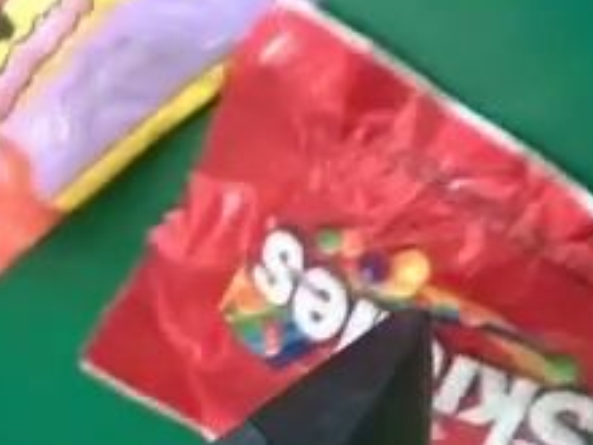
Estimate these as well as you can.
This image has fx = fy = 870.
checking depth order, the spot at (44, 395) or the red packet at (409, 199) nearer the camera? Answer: the red packet at (409, 199)
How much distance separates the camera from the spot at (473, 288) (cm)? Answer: ~13 cm
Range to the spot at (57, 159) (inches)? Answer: ~6 in
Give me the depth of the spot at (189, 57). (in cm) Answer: ~14 cm
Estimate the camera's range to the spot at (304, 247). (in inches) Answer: ~6 in
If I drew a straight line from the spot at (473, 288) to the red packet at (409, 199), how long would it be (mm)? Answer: ~16 mm
